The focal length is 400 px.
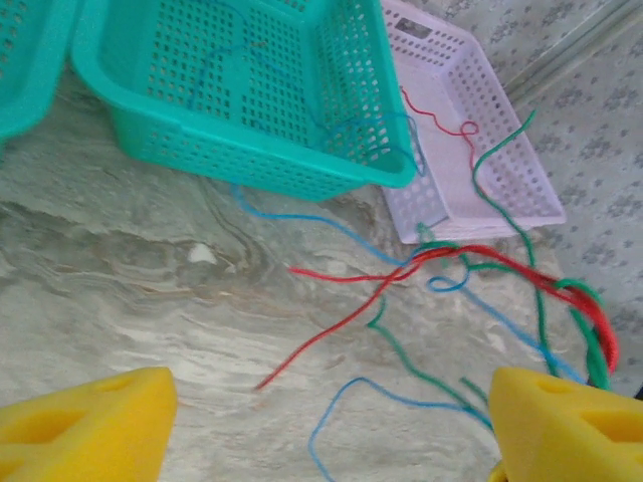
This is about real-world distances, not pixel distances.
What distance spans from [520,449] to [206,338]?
0.838 ft

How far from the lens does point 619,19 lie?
2.135 ft

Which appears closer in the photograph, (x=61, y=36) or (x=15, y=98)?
(x=15, y=98)

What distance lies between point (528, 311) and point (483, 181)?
20.4 centimetres

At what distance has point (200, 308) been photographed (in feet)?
0.997

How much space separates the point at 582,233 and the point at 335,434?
0.601m

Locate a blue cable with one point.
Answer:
(346, 386)

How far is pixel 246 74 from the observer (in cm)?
43.0

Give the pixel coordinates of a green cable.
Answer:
(423,375)

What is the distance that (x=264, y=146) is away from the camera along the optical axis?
0.265 m

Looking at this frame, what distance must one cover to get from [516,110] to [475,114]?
9.78 inches

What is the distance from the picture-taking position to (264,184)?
36.1 centimetres

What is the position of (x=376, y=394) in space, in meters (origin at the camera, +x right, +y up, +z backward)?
(0.045, -0.138, -0.356)

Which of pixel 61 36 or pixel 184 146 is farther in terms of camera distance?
pixel 184 146

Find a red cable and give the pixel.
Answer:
(337, 326)

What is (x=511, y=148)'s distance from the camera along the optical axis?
58.4 centimetres

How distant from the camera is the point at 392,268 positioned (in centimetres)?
43.2

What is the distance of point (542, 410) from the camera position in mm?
72

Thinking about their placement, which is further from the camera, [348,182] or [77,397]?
[348,182]

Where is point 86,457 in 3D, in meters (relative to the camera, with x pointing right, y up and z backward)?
(-0.039, -0.035, -0.063)
